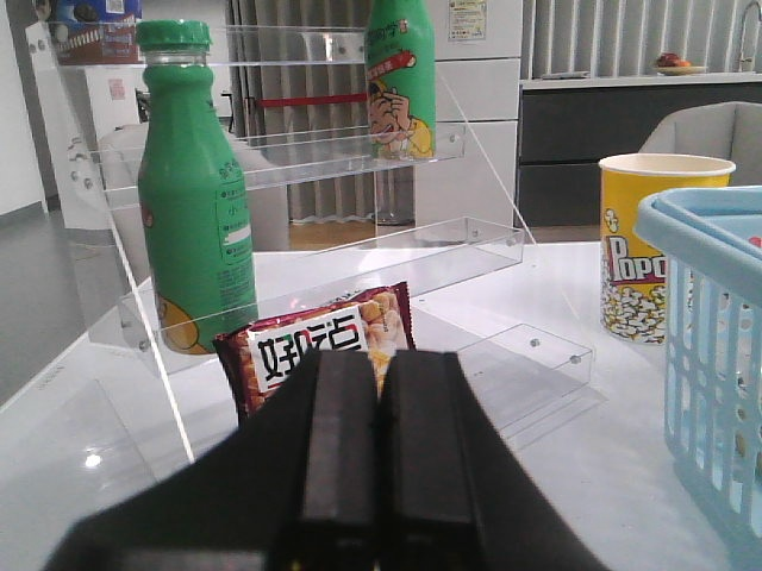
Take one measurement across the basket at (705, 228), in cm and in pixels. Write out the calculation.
Actual size ≈ 20.4 cm
Opposite edges: (698, 188), (698, 502)
Size in the image = 502 − 188 = 314 px
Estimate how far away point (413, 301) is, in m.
0.733
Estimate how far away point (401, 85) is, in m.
0.523
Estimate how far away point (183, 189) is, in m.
0.351
